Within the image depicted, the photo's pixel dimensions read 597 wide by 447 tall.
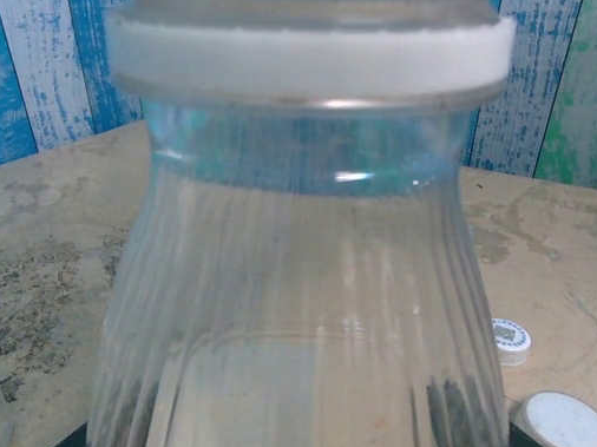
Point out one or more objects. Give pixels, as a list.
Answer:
- ridged clear bottle [290, 314]

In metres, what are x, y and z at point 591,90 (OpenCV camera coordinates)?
(0.334, -0.152, 0.531)

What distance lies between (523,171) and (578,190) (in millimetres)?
98

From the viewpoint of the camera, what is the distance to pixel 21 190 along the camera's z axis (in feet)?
1.551

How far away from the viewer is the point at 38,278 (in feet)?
1.088

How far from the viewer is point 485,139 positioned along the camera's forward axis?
0.606 metres

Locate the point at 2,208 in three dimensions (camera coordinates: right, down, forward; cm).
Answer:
(-28.3, -1.5, 43.4)

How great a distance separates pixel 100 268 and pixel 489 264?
0.989 feet

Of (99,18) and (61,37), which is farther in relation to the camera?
(99,18)

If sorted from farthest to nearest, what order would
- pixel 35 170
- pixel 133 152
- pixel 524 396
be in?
pixel 133 152
pixel 35 170
pixel 524 396

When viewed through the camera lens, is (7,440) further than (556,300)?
No

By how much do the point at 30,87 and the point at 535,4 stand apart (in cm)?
60.3

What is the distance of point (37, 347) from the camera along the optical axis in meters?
0.267

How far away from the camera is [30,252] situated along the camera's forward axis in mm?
363

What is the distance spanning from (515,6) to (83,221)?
51.8 centimetres

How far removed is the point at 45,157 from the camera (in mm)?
562

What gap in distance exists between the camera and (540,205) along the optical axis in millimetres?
469

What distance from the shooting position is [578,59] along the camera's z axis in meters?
0.525
